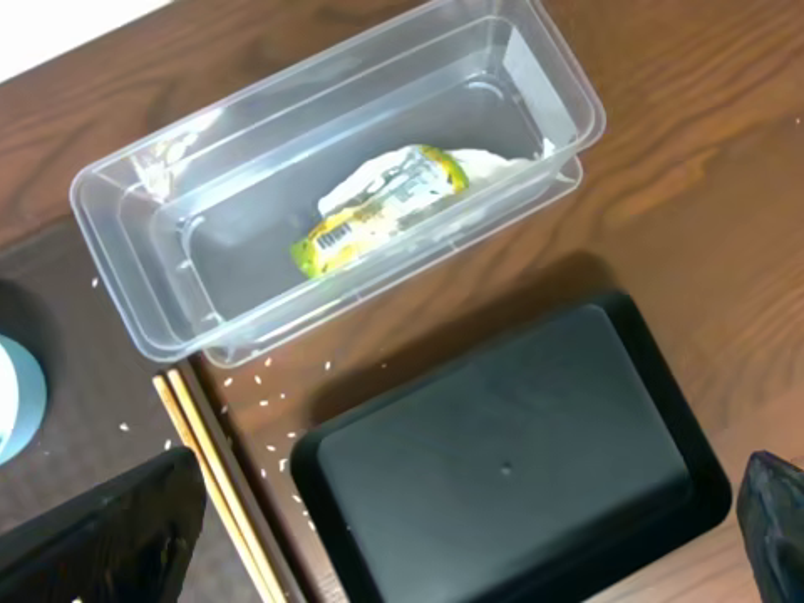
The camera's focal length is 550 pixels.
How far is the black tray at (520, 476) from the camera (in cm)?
39.6
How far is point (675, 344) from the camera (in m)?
0.427
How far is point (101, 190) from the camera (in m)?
0.331
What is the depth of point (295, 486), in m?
0.375
